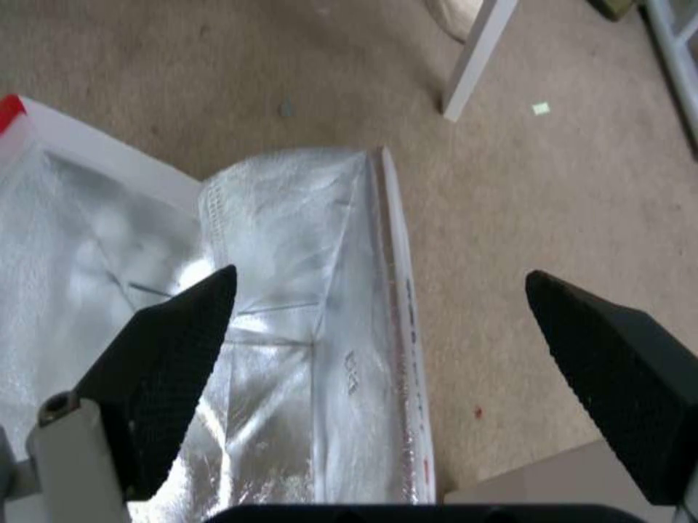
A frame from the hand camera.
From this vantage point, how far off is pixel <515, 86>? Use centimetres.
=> 75.7 centimetres.
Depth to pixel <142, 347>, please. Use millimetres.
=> Close to 74 millimetres.
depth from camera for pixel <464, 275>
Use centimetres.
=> Approximately 53.8 centimetres.
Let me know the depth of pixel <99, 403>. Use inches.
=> Close to 2.5 inches.
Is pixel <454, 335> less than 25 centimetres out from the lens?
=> No
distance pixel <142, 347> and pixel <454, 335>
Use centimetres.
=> Around 46.7 centimetres.
